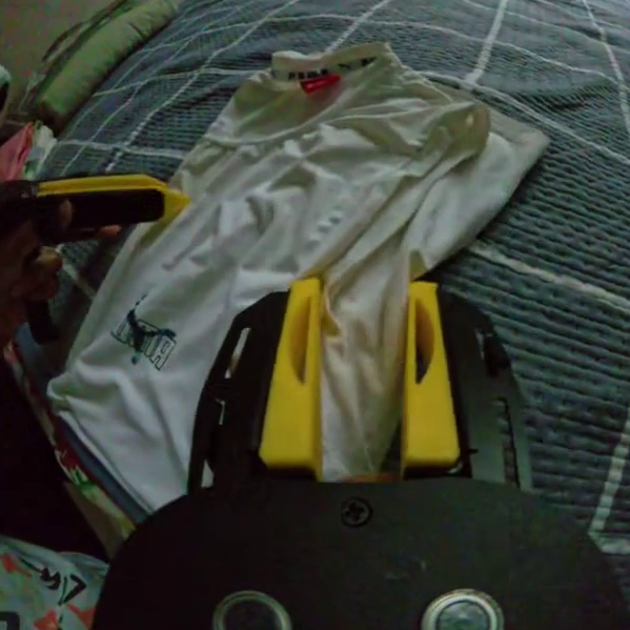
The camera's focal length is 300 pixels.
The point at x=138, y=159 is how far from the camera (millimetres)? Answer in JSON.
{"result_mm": 282}
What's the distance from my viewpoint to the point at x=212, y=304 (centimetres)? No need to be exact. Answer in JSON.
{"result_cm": 19}
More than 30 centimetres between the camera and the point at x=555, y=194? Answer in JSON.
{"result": false}
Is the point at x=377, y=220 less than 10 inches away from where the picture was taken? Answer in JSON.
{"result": true}
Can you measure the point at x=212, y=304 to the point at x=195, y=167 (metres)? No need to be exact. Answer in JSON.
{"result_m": 0.14}
